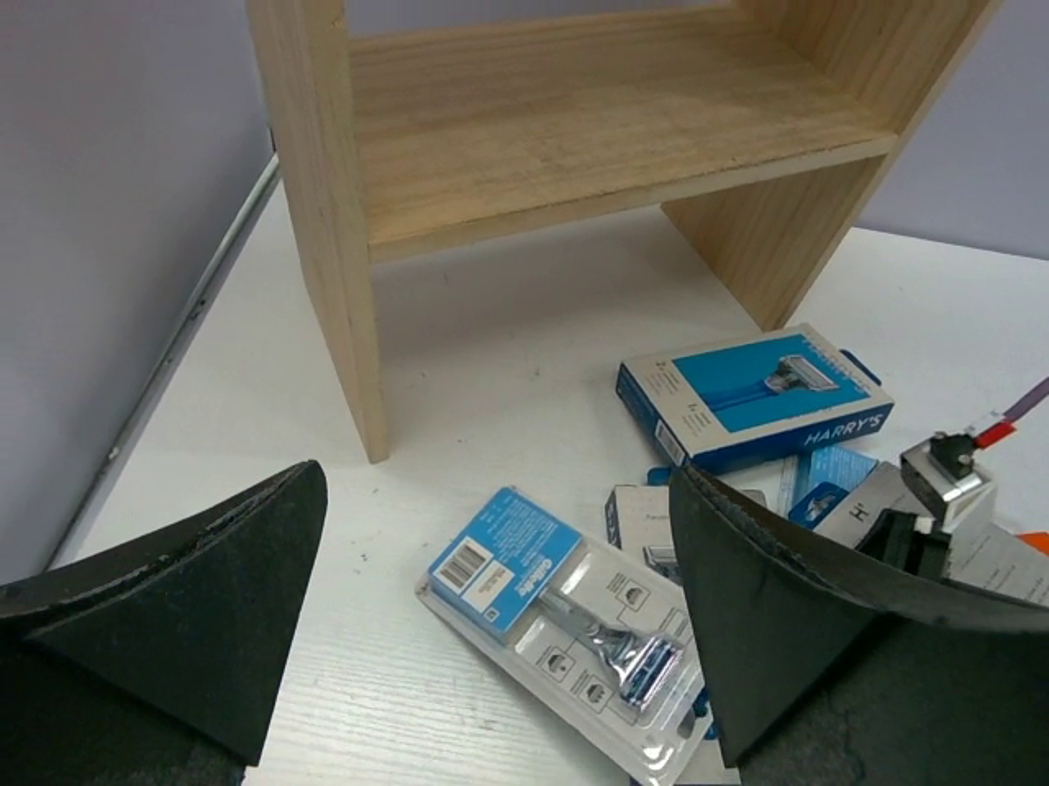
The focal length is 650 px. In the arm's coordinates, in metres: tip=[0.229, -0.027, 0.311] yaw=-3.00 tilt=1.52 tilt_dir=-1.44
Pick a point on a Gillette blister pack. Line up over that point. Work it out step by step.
Gillette blister pack: at (574, 618)
Where the gripper would land: (457, 716)
Offset right in the image ≈ 0.068 m
Offset up in the image ≈ 0.053 m
Image right, in the arm's axes = (cos(yaw), sin(yaw)) = (cos(-3.00), sin(-3.00)) = (-0.990, -0.141)
Image up, in the arm's axes = (-sin(yaw), cos(yaw)) = (0.141, -0.990)
Move = offset right × image right + offset up × image up = 0.068 × (-0.990, -0.141) + 0.053 × (0.141, -0.990) = (-0.060, -0.062) m
Target = tip + move = (0.229, -0.027) + (-0.060, -0.062) = (0.169, -0.089) m
Distance to move = √((-0.060)² + (-0.062)²) = 0.086 m
Lined up before moving (within 0.02 m)? 0.086 ≥ 0.02, so no
